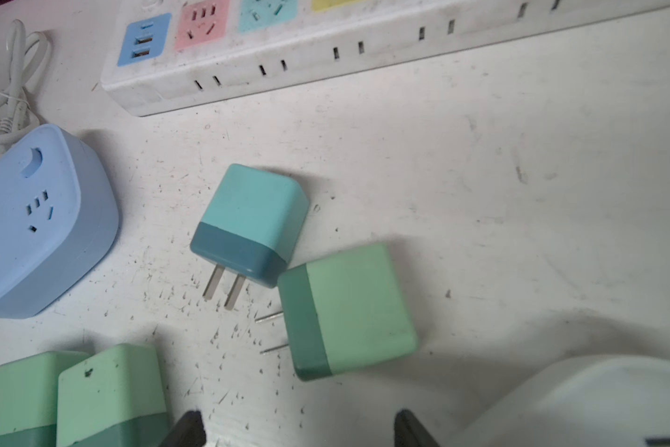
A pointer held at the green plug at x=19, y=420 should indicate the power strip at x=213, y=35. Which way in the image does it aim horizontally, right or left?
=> right
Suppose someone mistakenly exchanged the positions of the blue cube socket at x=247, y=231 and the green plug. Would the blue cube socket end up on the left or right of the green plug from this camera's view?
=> left
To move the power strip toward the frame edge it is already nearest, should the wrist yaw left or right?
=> right
